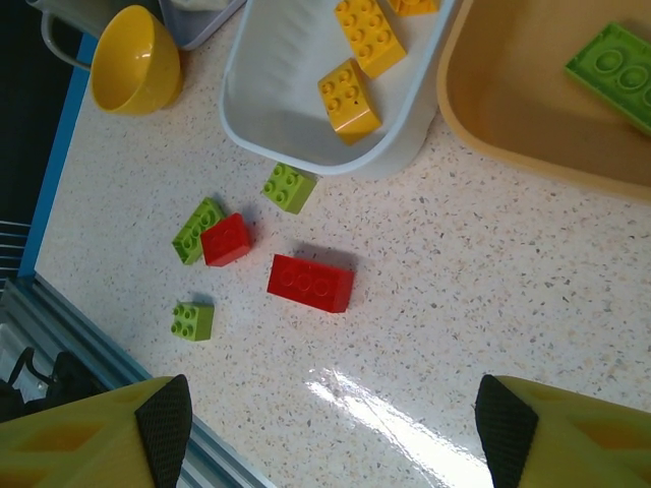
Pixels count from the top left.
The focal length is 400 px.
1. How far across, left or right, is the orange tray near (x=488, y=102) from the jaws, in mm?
right 103 millimeters
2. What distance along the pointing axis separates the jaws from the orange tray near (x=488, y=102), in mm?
206 millimeters
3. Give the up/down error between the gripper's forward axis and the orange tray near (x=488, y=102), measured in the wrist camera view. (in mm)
up 43 millimeters
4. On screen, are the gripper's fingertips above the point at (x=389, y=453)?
yes
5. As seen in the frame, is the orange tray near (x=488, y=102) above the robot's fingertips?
yes
